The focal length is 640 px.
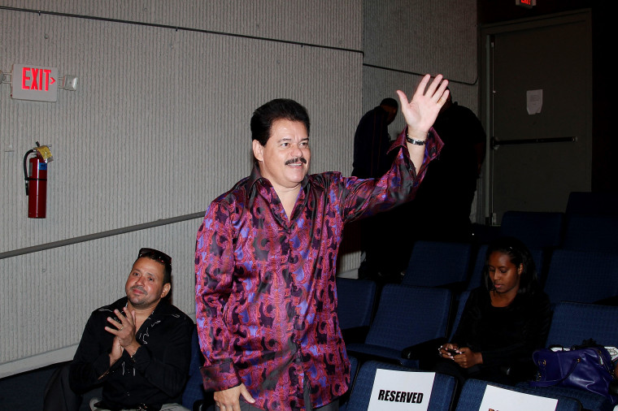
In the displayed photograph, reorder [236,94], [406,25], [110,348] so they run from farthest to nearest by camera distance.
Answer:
[406,25] → [236,94] → [110,348]

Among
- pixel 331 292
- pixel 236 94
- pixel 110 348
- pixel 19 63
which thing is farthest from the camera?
pixel 236 94

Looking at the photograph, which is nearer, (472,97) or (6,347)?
(6,347)

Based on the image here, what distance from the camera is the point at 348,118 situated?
211 inches

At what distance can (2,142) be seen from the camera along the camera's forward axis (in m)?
3.84

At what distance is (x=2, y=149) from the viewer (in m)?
3.84

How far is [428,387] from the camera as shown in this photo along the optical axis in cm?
221

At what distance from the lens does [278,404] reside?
1.58 m

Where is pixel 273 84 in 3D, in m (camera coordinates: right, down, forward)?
(-0.27, -0.93, 4.89)

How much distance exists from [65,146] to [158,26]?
1.04 meters

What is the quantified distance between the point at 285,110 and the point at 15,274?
2941 mm

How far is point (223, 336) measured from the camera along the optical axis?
1.57 metres

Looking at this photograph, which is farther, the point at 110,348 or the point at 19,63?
the point at 19,63

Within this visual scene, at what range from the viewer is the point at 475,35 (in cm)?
763

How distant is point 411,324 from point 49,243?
2.31 m

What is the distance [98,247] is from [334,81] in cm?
230

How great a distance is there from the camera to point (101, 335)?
2.74m

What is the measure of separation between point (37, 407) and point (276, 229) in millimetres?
2563

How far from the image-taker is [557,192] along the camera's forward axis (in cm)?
708

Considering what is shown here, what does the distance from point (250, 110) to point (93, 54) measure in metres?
1.19

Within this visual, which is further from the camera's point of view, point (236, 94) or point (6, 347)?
point (236, 94)

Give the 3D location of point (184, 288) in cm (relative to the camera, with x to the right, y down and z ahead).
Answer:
(-89, 60, 457)

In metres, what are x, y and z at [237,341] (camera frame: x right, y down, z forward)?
(-0.18, 0.34, 1.60)
